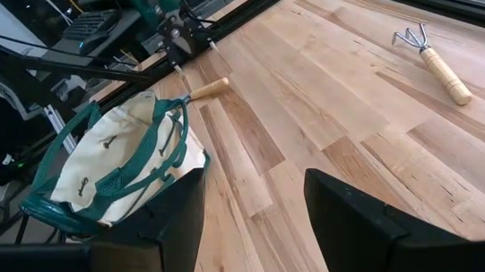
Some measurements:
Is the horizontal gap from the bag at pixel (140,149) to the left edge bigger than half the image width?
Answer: no
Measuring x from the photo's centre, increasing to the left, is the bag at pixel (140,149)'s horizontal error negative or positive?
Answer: positive
